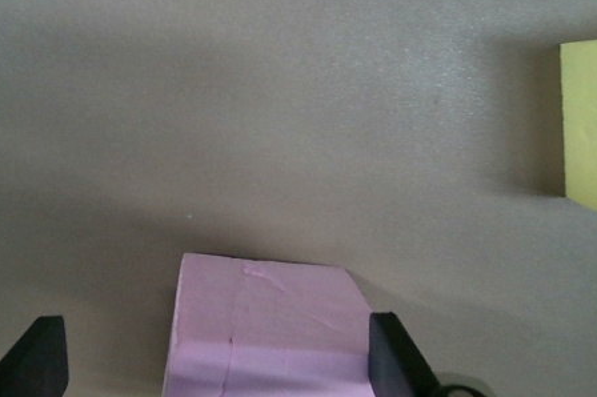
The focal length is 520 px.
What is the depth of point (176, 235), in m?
0.197
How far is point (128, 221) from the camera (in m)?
0.196
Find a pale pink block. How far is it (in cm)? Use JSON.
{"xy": [268, 344], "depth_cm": 14.2}
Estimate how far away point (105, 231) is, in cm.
19.7
